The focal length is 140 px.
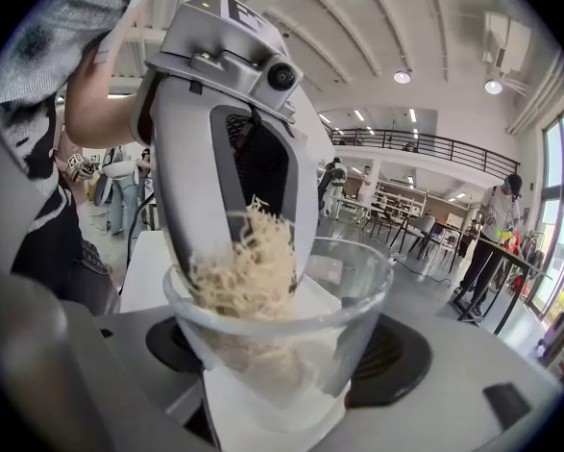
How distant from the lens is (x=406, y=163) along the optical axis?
381.2 centimetres

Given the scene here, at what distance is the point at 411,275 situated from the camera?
138.5 cm

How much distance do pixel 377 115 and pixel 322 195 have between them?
6470 millimetres

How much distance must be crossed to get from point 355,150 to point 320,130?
256.1 cm

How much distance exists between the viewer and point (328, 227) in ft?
8.927

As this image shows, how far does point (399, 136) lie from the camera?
13.187ft

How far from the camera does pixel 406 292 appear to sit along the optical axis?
42.41 inches

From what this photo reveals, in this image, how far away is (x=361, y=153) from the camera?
490.8 centimetres

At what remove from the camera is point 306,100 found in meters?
2.820

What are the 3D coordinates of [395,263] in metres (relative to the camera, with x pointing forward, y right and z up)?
(1.658, 1.548, -0.511)

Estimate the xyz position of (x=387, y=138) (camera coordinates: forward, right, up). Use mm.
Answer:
(4467, 4203, 3491)

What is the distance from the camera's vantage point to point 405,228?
1.956 meters

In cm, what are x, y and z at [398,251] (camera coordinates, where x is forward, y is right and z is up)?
(208.8, 199.9, -44.5)

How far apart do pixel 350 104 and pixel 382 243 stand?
248.50 inches

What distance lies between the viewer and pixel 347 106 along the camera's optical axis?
500.4cm
